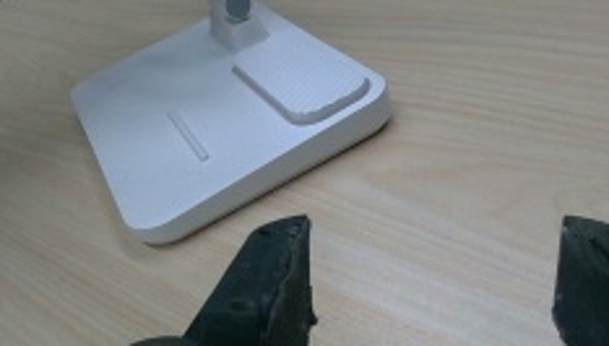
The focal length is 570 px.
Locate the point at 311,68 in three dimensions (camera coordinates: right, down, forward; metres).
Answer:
(0.004, -0.048, 0.270)

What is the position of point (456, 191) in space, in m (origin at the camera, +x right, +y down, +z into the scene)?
(0.057, 0.007, 0.208)

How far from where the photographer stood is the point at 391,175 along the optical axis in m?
0.226

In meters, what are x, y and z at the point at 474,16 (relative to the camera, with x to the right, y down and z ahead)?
(0.097, -0.088, 0.317)

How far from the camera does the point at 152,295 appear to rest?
21.2cm

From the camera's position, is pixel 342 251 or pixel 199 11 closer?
pixel 342 251

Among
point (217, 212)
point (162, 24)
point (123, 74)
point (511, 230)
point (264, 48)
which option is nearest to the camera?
point (511, 230)

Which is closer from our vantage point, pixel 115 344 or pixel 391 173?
pixel 115 344

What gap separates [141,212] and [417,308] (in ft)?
0.394

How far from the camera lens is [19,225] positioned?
0.274m

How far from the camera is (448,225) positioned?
19.5 cm

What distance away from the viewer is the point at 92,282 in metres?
0.227

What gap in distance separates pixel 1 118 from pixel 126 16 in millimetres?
136

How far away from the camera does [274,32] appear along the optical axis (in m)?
0.317

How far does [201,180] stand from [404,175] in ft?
0.271

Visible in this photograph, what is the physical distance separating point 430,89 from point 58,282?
0.180 m

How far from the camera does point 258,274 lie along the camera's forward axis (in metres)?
0.082

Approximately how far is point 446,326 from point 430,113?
11.7 cm

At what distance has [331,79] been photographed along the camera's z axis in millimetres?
257

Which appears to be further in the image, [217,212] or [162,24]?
[162,24]

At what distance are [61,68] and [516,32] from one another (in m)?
0.303

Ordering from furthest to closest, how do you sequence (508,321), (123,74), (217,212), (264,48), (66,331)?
(123,74) > (264,48) > (217,212) > (66,331) > (508,321)

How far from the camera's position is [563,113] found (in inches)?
8.93
